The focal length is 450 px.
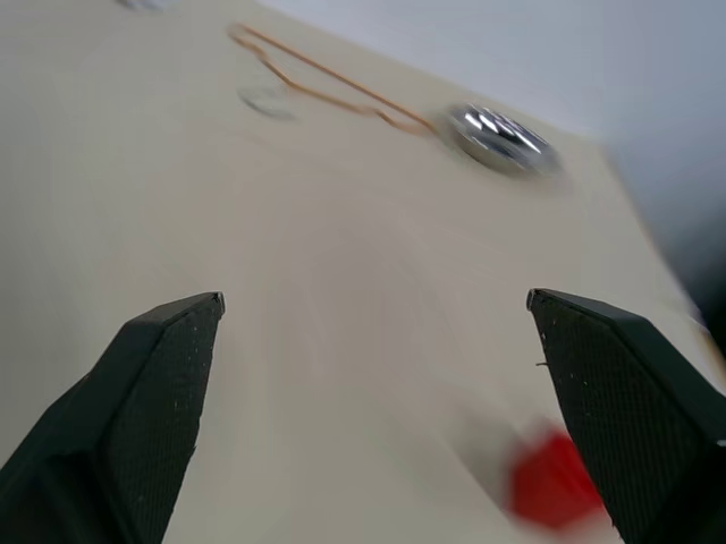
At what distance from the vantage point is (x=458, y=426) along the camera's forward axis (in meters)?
0.228

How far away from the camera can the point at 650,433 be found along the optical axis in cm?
6.4

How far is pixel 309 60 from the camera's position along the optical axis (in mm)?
578

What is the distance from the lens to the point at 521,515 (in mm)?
202

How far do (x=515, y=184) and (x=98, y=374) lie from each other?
0.495 m

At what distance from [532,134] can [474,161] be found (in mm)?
125

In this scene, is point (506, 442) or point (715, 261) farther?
point (715, 261)

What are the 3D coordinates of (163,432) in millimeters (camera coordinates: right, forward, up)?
(-31, 72, -26)

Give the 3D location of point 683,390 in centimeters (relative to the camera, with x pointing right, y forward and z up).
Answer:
(4.6, 6.1, -1.7)

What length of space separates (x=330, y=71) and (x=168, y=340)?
1.852ft

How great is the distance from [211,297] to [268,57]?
20.86 inches

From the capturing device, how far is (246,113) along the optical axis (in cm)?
42.8

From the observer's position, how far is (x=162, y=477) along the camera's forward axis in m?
0.071

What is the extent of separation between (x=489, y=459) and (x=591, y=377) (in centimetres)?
16.1

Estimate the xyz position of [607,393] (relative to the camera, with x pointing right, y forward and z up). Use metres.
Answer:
(0.042, 0.074, -0.021)

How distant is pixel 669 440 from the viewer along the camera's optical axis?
0.198ft

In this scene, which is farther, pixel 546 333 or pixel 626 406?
pixel 546 333

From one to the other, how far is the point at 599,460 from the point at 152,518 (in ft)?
0.242

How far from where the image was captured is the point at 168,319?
77mm

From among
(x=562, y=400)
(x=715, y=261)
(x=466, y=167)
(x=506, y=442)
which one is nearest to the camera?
(x=562, y=400)

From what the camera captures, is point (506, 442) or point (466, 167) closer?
point (506, 442)

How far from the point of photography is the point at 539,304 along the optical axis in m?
0.100

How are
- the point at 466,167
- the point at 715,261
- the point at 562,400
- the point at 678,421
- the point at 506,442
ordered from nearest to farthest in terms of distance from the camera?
the point at 678,421 < the point at 562,400 < the point at 506,442 < the point at 466,167 < the point at 715,261
